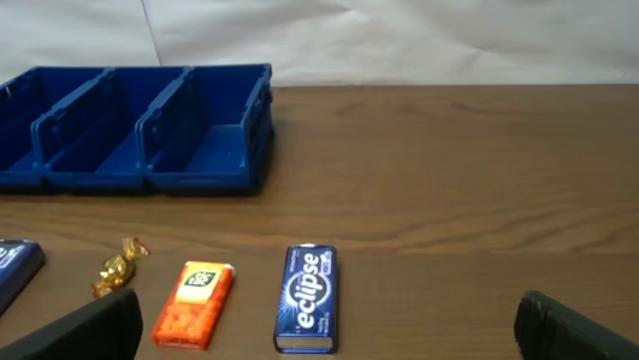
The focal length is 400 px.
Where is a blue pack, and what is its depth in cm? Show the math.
Position in the image: (307, 296)
Edge pixels: (305, 353), (308, 243)
Apparent size = √((308 - 305)² + (353 - 243)²) = 110 px
Actual size ≈ 7.9 cm
Distance = focal length · actual size / apparent size = 400 · 7.9 / 110 = 28.7 cm
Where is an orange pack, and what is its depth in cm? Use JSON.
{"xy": [196, 302], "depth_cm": 27.6}
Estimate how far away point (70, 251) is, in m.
0.340
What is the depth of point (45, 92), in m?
0.485
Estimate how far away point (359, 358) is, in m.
0.255
